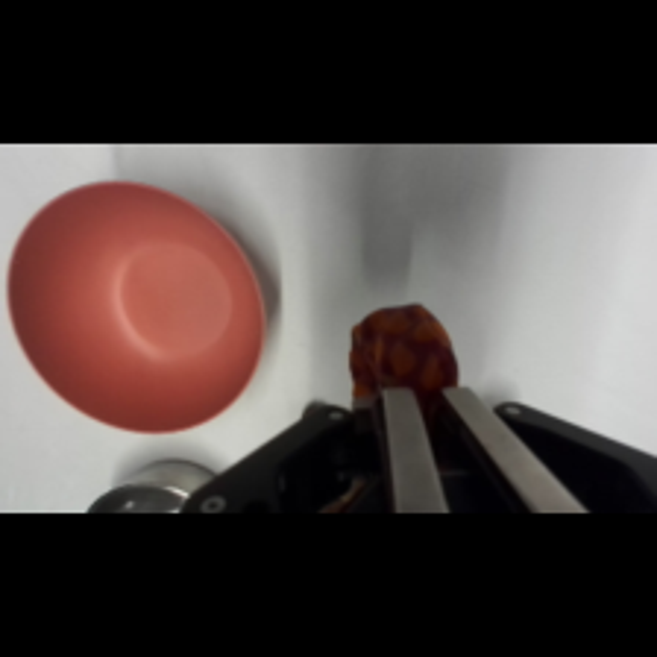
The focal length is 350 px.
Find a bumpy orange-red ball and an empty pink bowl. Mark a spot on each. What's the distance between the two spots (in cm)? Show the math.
Bumpy orange-red ball: pixel (400, 350), depth ≈ 12.9 cm
Empty pink bowl: pixel (136, 303), depth ≈ 28.9 cm
Offset in the image plane ≈ 18.6 cm
Depth offset = 28.9 − 12.9 = 16.0 cm
Total distance = √(offset in the image plane² + depth offset²) = √(18.6² + 16.0²) = 24.5 cm
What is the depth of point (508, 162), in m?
0.256
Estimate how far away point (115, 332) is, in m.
0.290
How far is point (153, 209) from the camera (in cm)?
24.5
